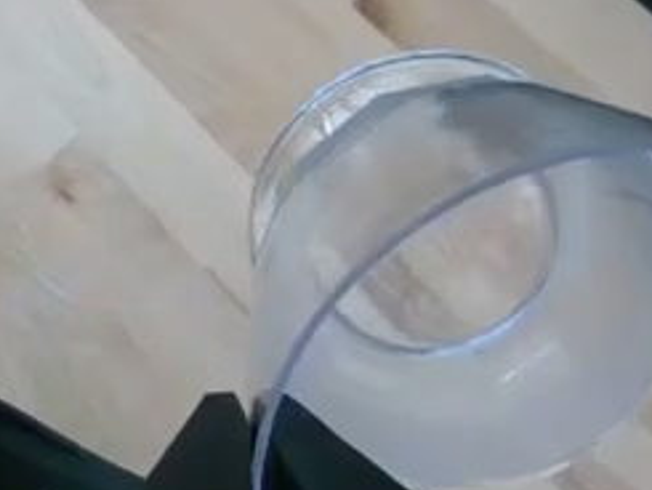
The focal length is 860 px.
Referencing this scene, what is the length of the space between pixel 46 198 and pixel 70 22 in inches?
3.82

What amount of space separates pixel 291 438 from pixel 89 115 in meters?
0.368

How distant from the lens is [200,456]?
0.084 meters

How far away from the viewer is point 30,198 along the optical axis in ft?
1.373

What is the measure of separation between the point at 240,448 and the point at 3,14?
0.421 meters

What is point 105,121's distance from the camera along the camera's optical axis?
1.403ft

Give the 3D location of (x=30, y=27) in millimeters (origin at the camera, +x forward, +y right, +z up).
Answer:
(443, -157, 116)

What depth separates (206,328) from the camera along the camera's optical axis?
39.8cm

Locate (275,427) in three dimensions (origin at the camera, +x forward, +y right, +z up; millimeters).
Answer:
(93, -6, -20)

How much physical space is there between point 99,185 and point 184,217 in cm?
4.8

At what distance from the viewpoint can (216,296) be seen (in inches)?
15.80

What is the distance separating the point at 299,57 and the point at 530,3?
110mm

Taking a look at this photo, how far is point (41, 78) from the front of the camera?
1.430ft

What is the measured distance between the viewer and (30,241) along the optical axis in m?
0.412

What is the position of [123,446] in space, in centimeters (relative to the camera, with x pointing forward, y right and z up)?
(38.4, -9.4, -9.3)

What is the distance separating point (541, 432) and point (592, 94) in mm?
296

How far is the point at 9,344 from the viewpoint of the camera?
0.399m

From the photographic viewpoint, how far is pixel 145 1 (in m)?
0.444
